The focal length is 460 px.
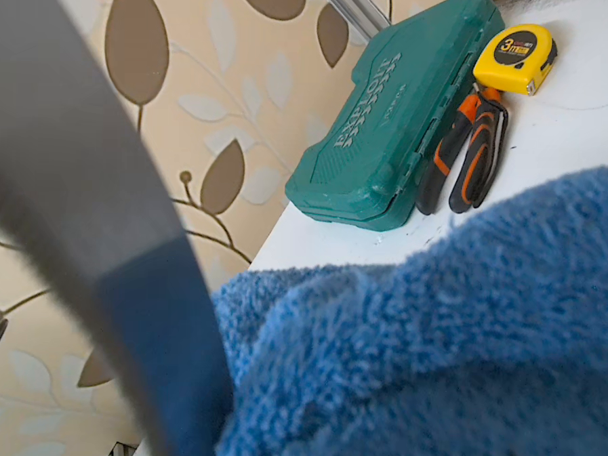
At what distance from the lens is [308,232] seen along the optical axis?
0.56 meters

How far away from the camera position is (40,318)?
63.4 centimetres

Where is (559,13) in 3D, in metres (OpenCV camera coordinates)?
(0.228, -0.177, 0.410)

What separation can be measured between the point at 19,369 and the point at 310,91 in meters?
0.57

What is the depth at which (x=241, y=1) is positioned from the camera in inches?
26.16

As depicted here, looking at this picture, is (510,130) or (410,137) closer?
(510,130)

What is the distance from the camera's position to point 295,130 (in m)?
0.73

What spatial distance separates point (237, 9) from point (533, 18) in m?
0.40

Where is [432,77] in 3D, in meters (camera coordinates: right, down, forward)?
(0.118, -0.128, 0.422)

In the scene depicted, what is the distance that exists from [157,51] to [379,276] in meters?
0.64

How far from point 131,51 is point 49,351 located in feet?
1.33

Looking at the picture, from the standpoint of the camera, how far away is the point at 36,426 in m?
0.66

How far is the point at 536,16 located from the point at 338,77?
349 mm

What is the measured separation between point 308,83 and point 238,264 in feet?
0.94

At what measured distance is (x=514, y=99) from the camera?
1.300 feet

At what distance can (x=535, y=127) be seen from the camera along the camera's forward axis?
361 mm

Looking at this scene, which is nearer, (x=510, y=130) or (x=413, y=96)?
(x=510, y=130)

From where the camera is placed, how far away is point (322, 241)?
0.53 metres

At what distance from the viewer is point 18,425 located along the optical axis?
2.126 ft

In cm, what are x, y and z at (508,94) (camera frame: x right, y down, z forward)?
(18.0, -10.9, 40.4)
